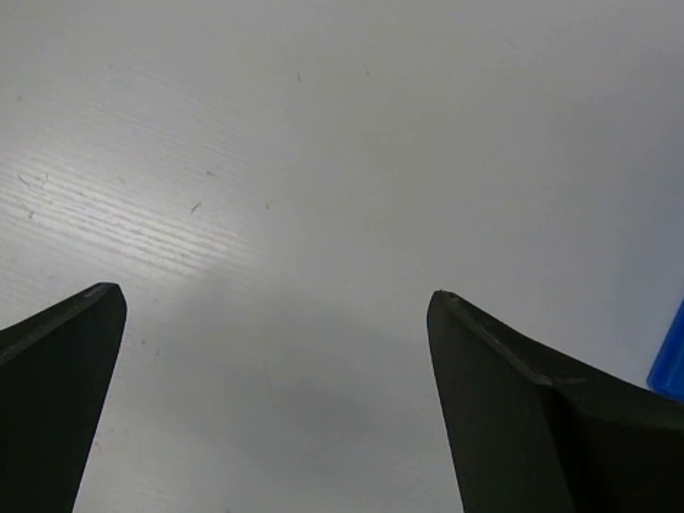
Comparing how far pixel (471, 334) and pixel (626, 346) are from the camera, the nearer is pixel (471, 334).
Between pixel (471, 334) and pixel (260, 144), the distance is 12.2 inches.
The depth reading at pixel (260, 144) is 15.8 inches.
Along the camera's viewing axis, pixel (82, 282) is 14.6 inches out.
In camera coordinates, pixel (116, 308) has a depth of 5.7 inches.
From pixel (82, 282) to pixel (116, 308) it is 10.0 inches.
